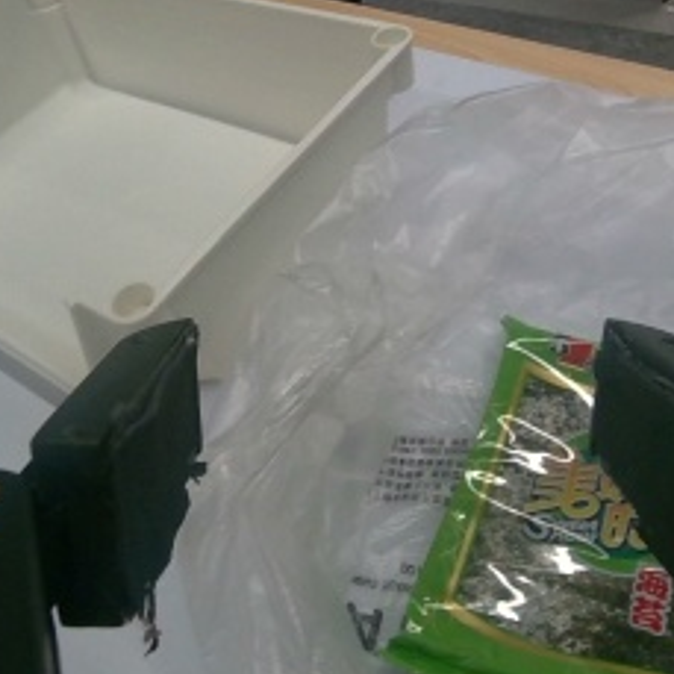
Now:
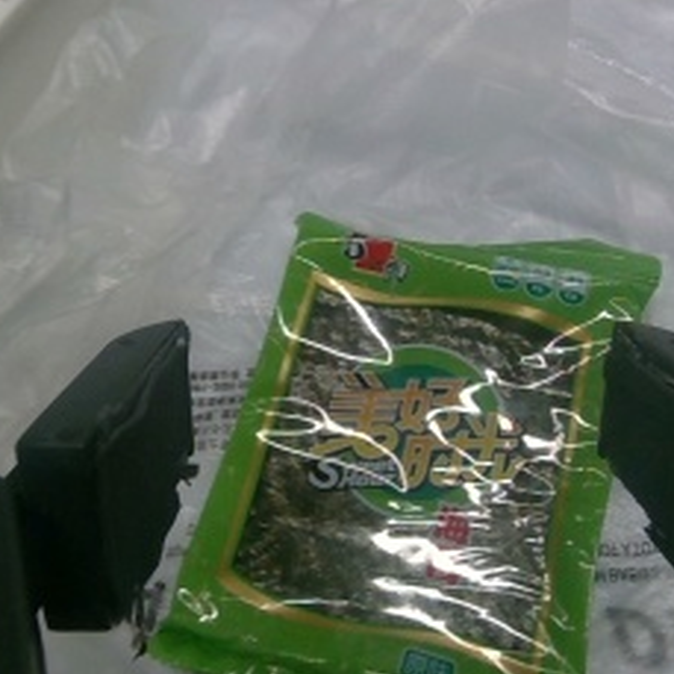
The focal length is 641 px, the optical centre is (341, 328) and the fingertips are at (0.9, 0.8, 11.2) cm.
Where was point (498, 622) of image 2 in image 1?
out of view
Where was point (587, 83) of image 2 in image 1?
out of view
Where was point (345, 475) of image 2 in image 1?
[555, 530]
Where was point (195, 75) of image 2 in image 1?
[433, 201]
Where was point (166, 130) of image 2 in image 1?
[406, 240]
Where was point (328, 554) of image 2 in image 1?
[540, 594]
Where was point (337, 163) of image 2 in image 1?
[527, 279]
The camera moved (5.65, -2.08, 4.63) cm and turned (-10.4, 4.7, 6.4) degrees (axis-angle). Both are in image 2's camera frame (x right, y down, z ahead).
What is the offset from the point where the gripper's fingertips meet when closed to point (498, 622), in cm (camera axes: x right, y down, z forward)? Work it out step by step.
Match in image 1: out of view, so can't triangulate
Estimated depth ≈ 15.8 cm
Right of the camera = (x - centre x) * depth / focal length = (498 - 341) * 15.8 / 641 = 3.9 cm
Down from the camera = (y - centre y) * depth / focal length = (622 - 328) * 15.8 / 641 = 7.2 cm
From the fingertips = (right, down, depth) - fingertips = (3.9, 7.2, 15.8) - (0.9, 0.8, 11.2) = (3.0, 6.4, 4.6) cm
Between the fingers? no
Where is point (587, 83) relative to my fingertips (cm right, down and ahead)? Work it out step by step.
Match in image 1: out of view, so can't triangulate
Estimated depth ≈ 18.8 cm
Right of the camera = (x - centre x) * depth / focal length = (587 - 341) * 18.8 / 641 = 7.2 cm
Down from the camera = (y - centre y) * depth / focal length = (83 - 328) * 18.8 / 641 = -7.2 cm
From the fingertips = (right, down, depth) - fingertips = (7.2, -7.2, 18.8) - (0.9, 0.8, 11.2) = (6.3, -8.0, 7.6) cm
Between the fingers? no
